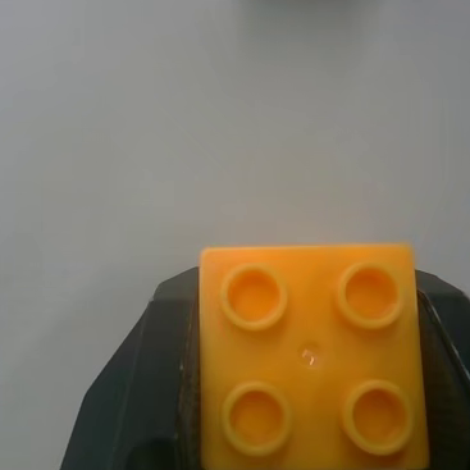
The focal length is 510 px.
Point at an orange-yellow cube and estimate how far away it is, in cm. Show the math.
Location: (314, 379)
Endpoints: (312, 247), (315, 468)
Size in pixels = sqrt((315 - 312)^2 + (468 - 247)^2) = 221 px
Real size: about 3.2 cm
Distance from the camera = focal length * real size / size in pixels = 510 * 3.2 / 221 = 7.4 cm
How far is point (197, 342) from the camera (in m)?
0.075
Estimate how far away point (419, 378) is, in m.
0.072
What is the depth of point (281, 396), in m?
0.070
